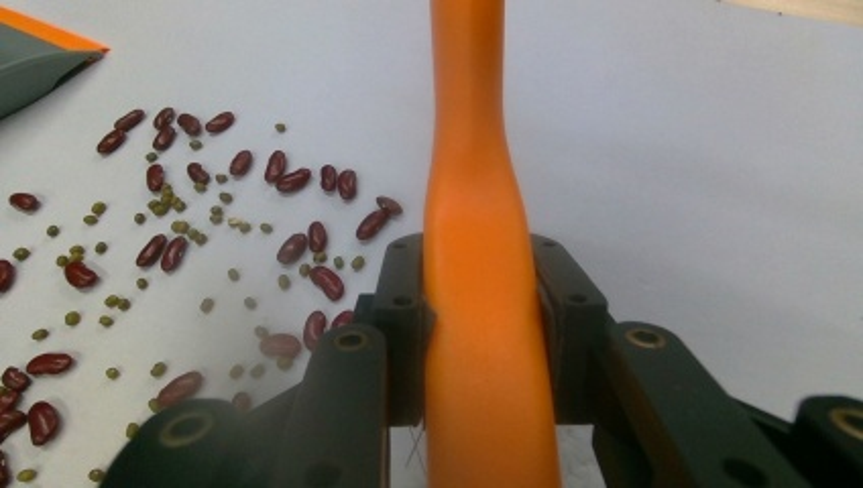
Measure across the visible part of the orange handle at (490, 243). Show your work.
Actual size: about 2.1 cm
Edges: (423, 248), (529, 241)
Size in pixels = sqrt((529 - 423)^2 + (248 - 241)^2) = 106 px
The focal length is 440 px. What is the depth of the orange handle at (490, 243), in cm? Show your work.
Depth = focal length * actual size / size in pixels = 440 * 2.1 / 106 = 8.7 cm
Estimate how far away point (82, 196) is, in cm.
21.2
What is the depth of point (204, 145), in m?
0.22
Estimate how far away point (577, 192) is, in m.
0.18
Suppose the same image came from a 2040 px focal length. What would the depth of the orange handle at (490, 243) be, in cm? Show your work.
Depth = focal length * actual size / size in pixels = 2040 * 2.1 / 106 = 40.4 cm
